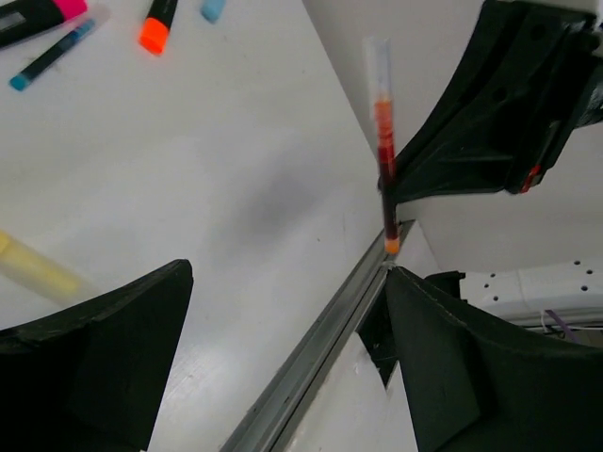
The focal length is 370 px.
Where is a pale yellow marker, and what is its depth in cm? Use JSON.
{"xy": [32, 270], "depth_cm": 26.5}
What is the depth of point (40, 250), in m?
0.28
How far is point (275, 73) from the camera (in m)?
0.59
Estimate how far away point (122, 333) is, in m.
0.10
